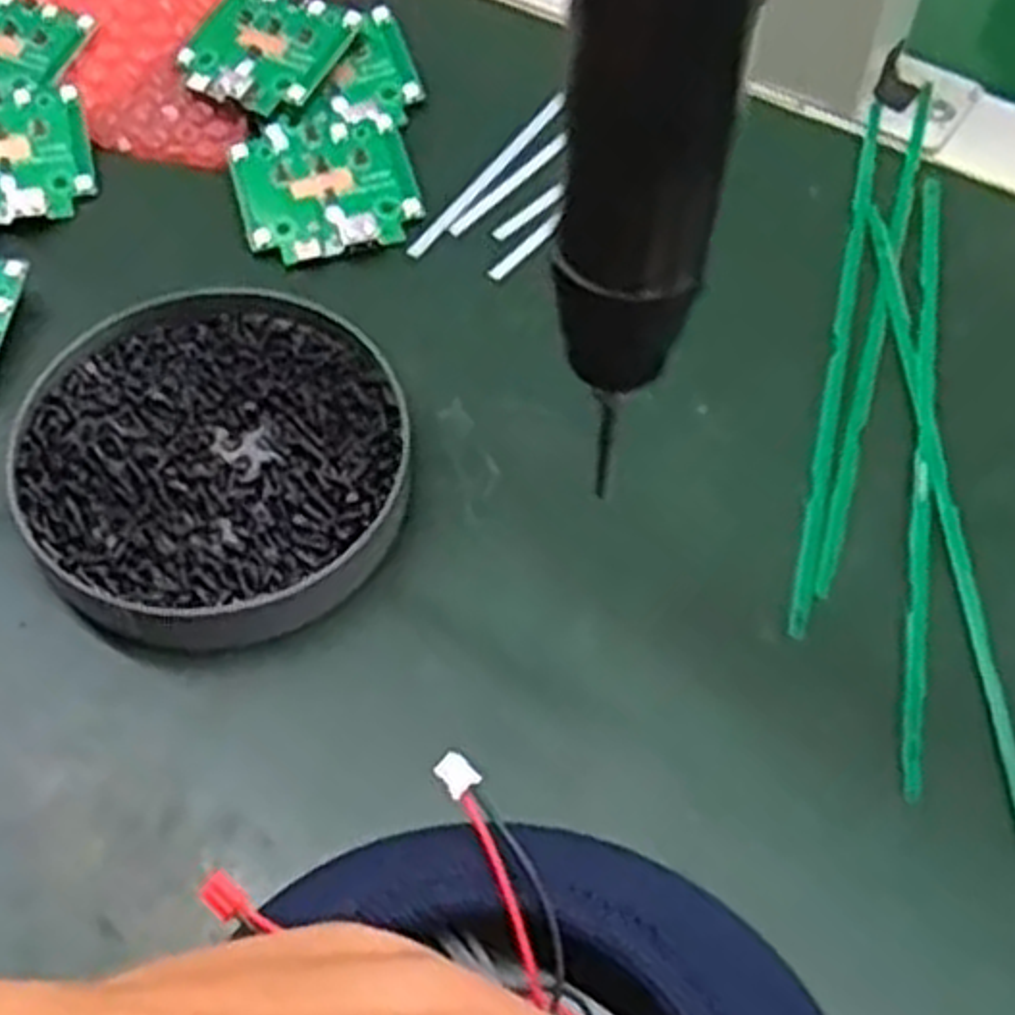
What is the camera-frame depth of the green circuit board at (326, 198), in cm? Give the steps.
Opposite edges: (235, 205), (412, 166)
True size parallel to the image plane ≈ 6.2 cm
Size in the image = √((412 − 235)² + (205 − 166)²) = 181 px
Focal length ≈ 1380 px
Distance = focal length × true size / size in the image = 1380 × 6.2 / 181 = 47.3 cm
